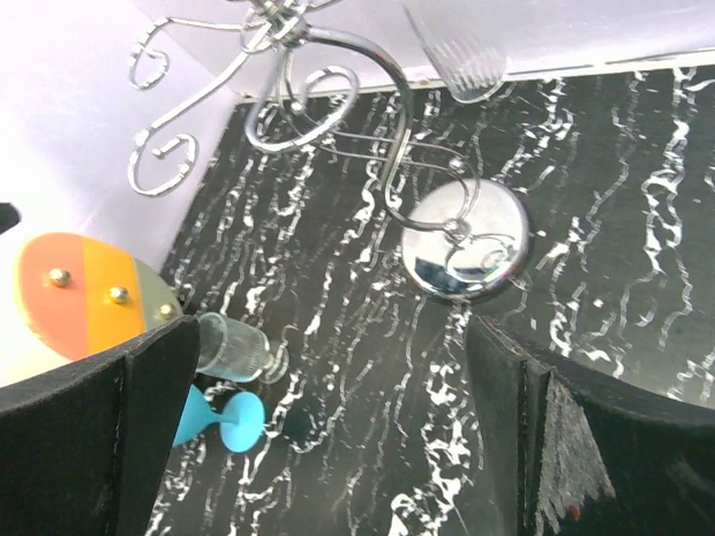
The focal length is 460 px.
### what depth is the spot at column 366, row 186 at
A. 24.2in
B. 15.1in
A

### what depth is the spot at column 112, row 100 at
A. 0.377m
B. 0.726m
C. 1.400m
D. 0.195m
B

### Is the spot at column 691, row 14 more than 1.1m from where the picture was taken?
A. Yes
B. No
B

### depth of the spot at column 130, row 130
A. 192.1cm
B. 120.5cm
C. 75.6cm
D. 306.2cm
C

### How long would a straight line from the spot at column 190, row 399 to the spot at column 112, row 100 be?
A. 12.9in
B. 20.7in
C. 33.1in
B

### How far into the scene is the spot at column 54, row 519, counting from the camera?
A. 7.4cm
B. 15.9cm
A

